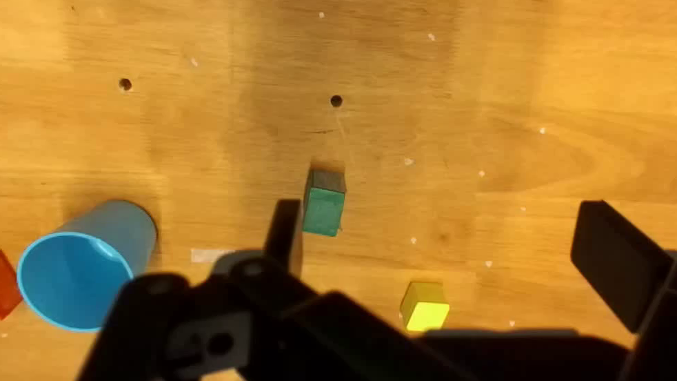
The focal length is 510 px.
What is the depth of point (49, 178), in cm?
40.3
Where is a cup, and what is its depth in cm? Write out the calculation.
Pixel: (78, 263)
Opposite edges: (41, 316), (129, 202)
Span in the image = sqrt((129 - 41)^2 + (316 - 202)^2) = 144 px
Real span: about 10.2 cm
Depth = focal length * real span / span in the image = 510 * 10.2 / 144 = 36.1 cm
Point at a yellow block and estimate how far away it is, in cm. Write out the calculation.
Pixel: (424, 303)
Opposite edges: (400, 306), (449, 306)
Span in the image = 449 - 400 = 49 px
Real span: about 4.2 cm
Depth = focal length * real span / span in the image = 510 * 4.2 / 49 = 43.7 cm
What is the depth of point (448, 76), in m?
0.390
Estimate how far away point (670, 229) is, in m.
0.441
